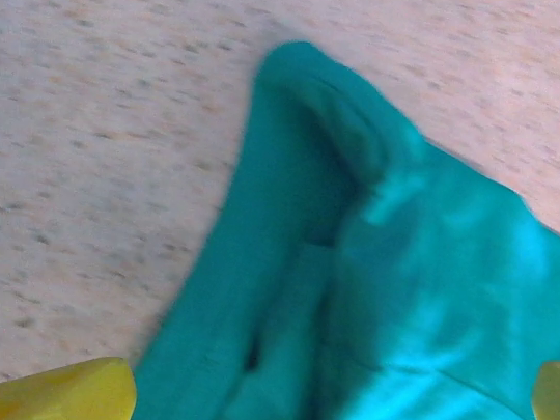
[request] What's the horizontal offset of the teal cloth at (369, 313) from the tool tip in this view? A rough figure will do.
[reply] 11 millimetres right
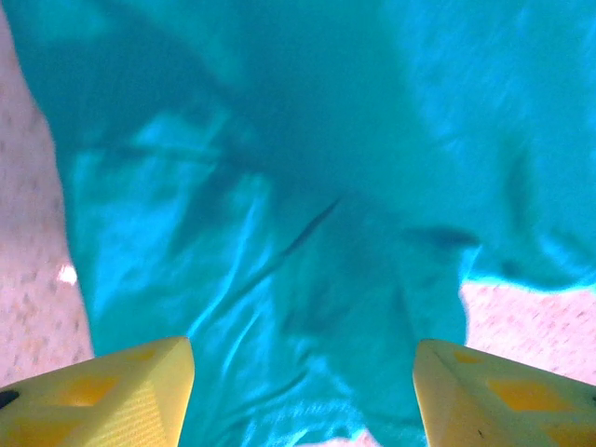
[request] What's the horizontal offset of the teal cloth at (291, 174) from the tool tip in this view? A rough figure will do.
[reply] 5 millimetres left
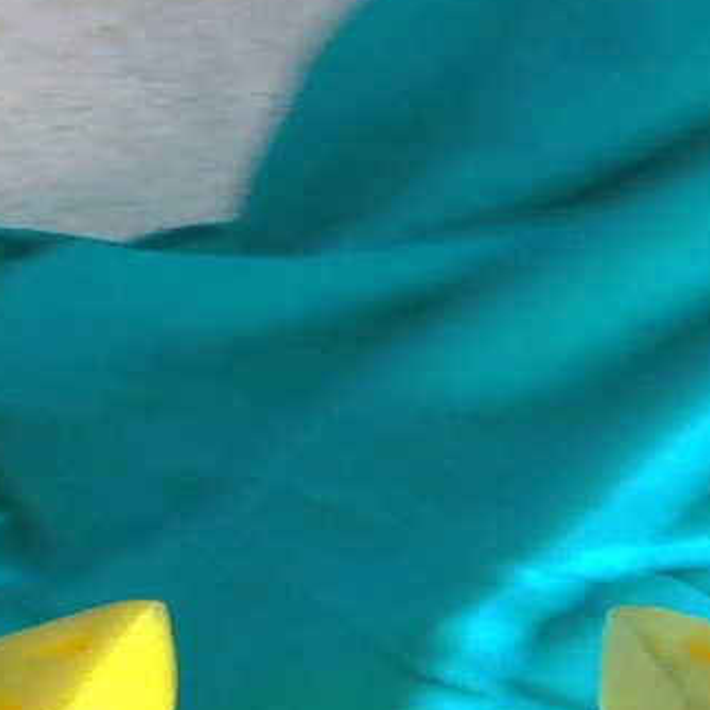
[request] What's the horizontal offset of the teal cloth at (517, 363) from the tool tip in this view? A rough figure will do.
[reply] 18 millimetres right
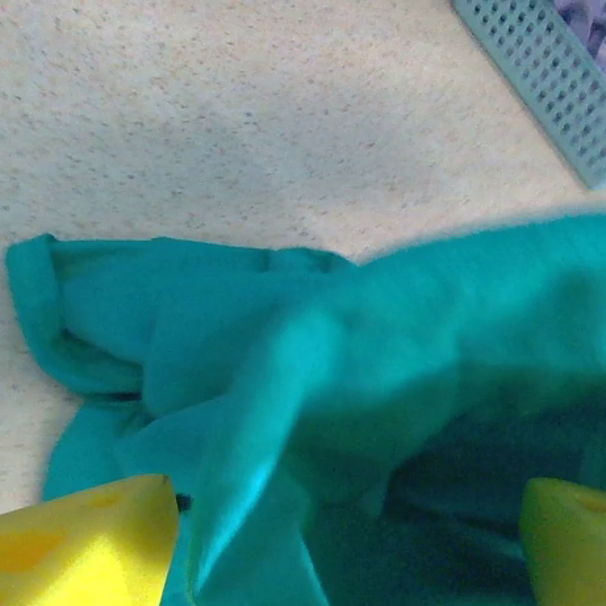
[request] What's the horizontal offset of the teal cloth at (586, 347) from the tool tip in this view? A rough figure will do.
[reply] 32 millimetres right
